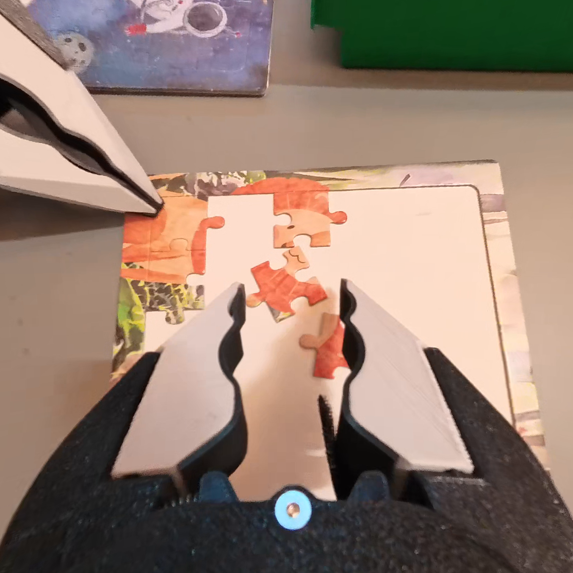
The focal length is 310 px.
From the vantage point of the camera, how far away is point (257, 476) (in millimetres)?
141

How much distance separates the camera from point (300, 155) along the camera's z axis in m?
0.19

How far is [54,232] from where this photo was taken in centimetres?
18.6

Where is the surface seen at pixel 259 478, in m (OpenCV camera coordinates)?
(-0.013, 0.094, 0.140)

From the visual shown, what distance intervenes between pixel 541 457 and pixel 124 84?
31.4 cm

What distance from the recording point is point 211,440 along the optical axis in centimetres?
6.4

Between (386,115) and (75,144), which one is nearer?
(75,144)

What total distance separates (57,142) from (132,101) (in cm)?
5.6

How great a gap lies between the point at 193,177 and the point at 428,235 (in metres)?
0.14

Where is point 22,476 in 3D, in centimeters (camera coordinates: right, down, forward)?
(-13.0, 9.5, 14.8)

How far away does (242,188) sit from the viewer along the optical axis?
0.615 feet

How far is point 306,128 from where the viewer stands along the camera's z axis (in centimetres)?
19.7

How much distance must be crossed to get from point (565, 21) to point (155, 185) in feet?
0.78

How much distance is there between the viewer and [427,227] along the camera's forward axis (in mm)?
173

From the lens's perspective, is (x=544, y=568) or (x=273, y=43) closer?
(x=544, y=568)

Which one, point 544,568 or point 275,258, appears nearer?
point 544,568

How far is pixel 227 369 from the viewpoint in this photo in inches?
3.73
